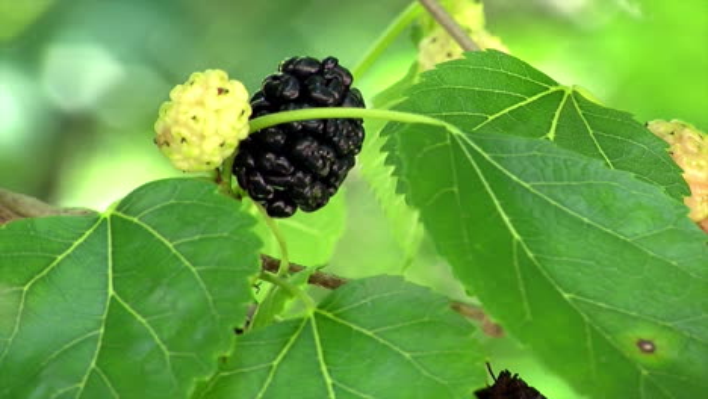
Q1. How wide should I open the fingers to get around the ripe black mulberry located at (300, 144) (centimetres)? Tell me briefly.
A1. About 1.5 cm across.

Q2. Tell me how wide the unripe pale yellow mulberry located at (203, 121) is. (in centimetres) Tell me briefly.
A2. Maybe 1.1 cm.

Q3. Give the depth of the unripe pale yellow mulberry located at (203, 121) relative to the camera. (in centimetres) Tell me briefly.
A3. Depth: 23.8 cm.

